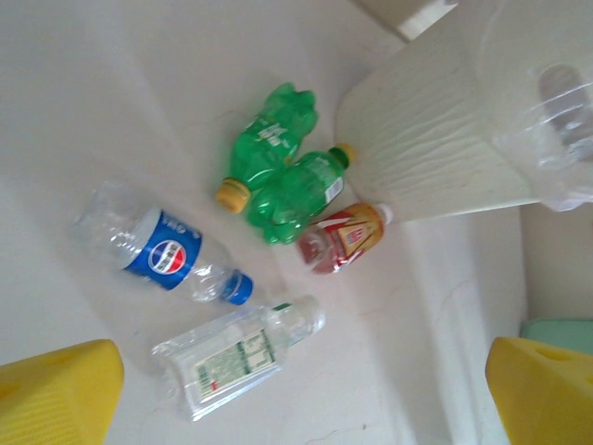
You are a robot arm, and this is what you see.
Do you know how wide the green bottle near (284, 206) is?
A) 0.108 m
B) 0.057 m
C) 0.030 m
B) 0.057 m
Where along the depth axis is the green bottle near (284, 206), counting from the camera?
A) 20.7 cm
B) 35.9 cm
B) 35.9 cm
